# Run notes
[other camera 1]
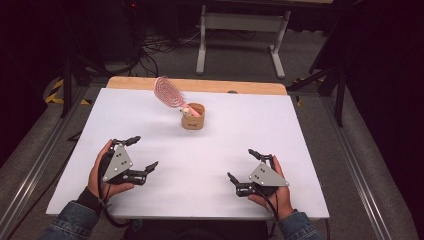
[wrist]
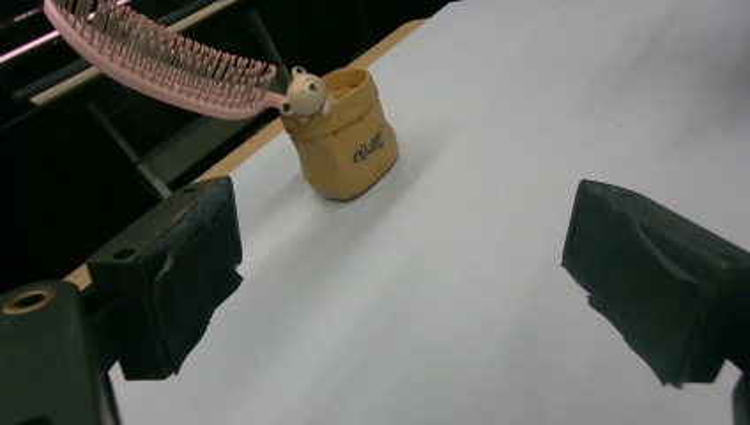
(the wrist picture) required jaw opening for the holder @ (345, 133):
7.4 centimetres
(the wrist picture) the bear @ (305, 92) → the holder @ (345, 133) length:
4.4 centimetres
